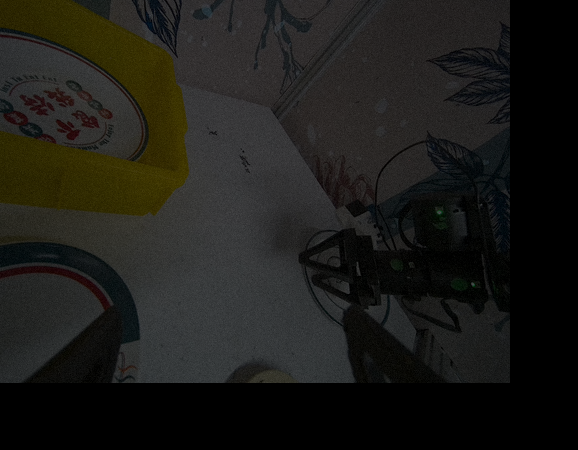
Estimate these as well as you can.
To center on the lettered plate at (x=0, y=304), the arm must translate left.
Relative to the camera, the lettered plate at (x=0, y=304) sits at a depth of 17.8cm.
